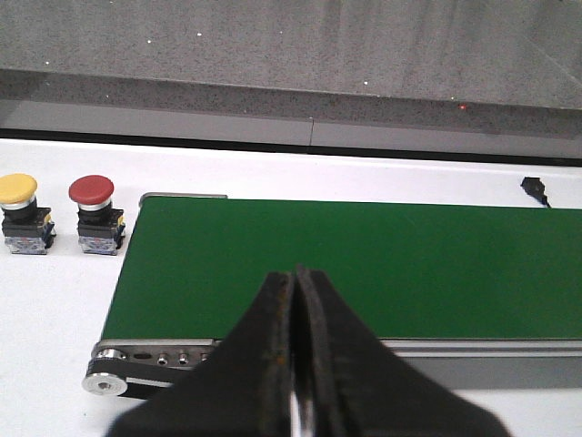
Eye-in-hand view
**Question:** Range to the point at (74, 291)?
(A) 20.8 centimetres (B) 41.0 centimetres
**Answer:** (B) 41.0 centimetres

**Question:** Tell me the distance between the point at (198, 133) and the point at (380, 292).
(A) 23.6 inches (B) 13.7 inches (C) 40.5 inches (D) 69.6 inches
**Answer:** (B) 13.7 inches

